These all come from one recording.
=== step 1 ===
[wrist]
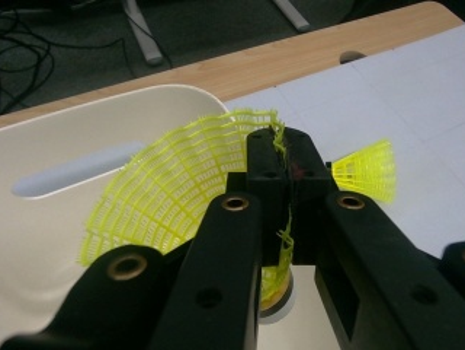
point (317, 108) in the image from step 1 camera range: 38.3 centimeters
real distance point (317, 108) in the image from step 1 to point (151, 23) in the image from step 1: 137.1 centimeters
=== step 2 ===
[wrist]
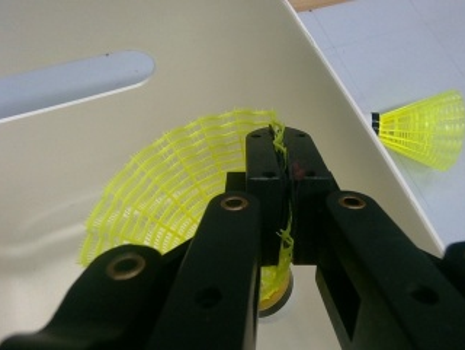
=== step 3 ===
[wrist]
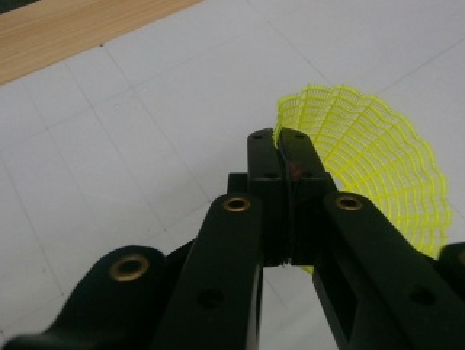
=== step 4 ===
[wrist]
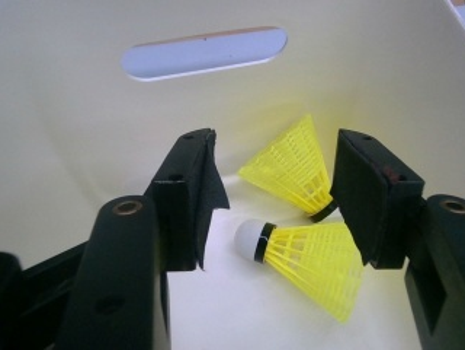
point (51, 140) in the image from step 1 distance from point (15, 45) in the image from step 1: 155.0 centimeters
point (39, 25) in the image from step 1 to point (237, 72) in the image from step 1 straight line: 144.9 centimeters
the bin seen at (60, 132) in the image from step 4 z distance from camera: 16.4 centimeters
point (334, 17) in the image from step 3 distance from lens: 25.6 centimeters
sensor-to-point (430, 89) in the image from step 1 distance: 40.4 centimeters
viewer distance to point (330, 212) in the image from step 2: 7.3 centimeters
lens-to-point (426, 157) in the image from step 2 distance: 23.9 centimeters
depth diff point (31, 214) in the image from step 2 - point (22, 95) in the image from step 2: -4.7 centimeters
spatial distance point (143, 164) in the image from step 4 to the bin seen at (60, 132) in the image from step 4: 6.5 centimeters
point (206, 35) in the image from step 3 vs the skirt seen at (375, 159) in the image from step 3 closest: the skirt seen at (375, 159) in the image from step 3
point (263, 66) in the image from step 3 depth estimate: 23.4 centimeters
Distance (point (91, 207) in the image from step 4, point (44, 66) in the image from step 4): 9.7 centimeters
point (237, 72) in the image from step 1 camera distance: 43.9 centimeters
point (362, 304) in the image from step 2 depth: 5.8 centimeters
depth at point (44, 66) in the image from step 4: 13.8 centimeters
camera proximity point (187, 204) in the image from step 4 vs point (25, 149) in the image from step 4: point (187, 204) in the image from step 4
